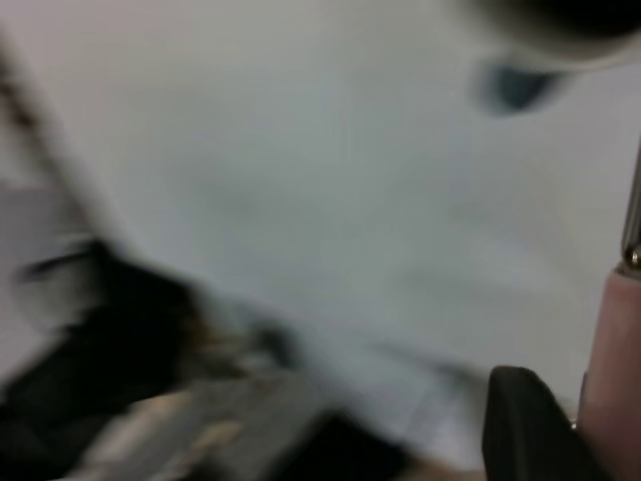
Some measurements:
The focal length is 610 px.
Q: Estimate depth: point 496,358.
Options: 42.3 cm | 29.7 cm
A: 42.3 cm
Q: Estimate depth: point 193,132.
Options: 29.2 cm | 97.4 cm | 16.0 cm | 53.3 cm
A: 53.3 cm
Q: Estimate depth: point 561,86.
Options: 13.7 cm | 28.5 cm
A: 28.5 cm
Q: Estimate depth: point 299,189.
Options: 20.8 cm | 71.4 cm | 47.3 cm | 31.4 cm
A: 47.3 cm
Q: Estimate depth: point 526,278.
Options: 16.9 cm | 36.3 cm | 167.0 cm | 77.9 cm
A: 36.3 cm
